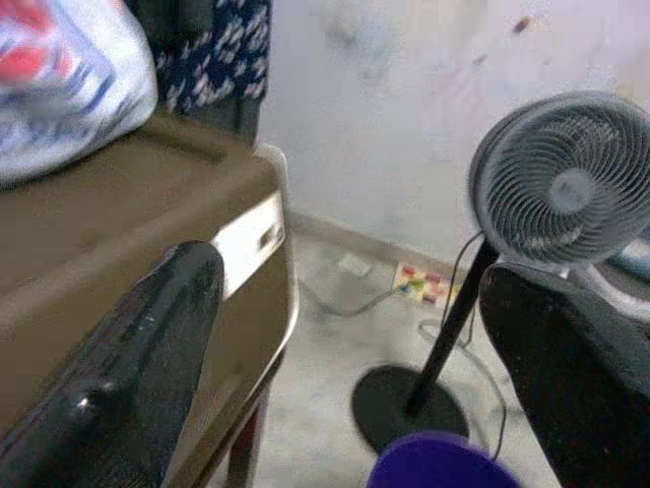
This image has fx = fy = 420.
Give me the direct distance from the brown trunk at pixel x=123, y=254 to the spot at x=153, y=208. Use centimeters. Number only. 5.1
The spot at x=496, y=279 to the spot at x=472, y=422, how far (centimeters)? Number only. 113.9
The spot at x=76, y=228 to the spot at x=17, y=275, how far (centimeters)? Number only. 4.7
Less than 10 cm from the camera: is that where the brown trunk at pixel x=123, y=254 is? No
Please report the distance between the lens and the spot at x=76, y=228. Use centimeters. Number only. 23.8
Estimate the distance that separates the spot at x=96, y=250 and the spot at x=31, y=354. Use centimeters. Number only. 5.7
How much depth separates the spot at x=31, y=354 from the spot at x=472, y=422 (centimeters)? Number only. 89.9
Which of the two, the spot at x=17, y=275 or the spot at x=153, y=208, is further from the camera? spot at x=153, y=208
